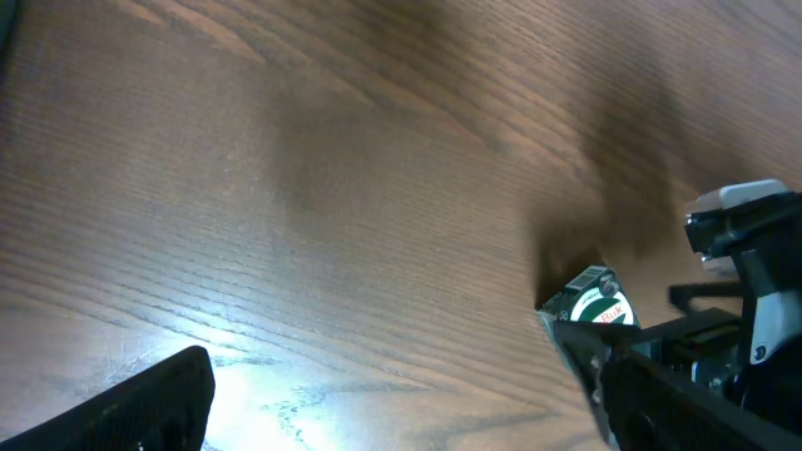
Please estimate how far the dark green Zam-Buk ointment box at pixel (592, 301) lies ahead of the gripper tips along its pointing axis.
6.6 inches

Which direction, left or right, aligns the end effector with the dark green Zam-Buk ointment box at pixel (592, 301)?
right

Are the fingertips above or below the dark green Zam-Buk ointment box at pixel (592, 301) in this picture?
below

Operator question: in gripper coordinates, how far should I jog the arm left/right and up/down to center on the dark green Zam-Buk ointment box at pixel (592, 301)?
5.3 inches to the right and 4.1 inches down

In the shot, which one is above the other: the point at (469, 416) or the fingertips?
the fingertips

